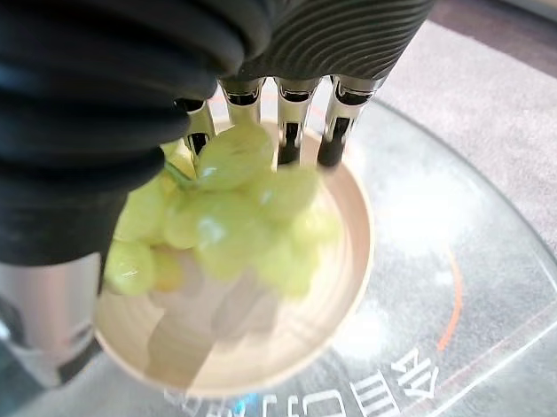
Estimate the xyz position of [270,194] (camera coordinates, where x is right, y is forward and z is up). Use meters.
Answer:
(-0.004, 0.128, 0.006)

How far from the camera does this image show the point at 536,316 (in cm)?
18.3

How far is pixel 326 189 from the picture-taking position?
0.180m

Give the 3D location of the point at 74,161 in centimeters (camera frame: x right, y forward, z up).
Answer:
(-3.4, 4.5, 0.8)

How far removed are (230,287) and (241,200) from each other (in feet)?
0.227

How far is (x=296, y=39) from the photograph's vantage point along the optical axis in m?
0.073

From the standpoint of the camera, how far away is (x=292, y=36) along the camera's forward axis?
0.072 m

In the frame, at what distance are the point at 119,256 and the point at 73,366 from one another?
9.0 centimetres

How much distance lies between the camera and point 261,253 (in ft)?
0.450

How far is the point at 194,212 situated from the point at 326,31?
0.308 ft

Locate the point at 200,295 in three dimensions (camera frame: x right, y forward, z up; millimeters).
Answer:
(-48, 166, -54)

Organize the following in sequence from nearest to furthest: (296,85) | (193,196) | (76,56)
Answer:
(76,56)
(296,85)
(193,196)

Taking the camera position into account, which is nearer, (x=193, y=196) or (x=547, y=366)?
(x=193, y=196)

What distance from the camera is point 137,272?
0.487 ft

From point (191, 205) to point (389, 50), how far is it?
0.331 ft

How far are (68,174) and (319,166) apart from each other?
110mm

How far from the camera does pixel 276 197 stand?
0.129 m

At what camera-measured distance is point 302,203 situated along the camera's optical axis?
137mm

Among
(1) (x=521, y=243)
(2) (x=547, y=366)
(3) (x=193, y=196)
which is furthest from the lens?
(1) (x=521, y=243)

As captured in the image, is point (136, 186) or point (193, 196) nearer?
point (136, 186)

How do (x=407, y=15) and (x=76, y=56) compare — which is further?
(x=407, y=15)

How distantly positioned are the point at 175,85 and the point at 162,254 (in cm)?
12.4

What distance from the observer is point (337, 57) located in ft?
0.262
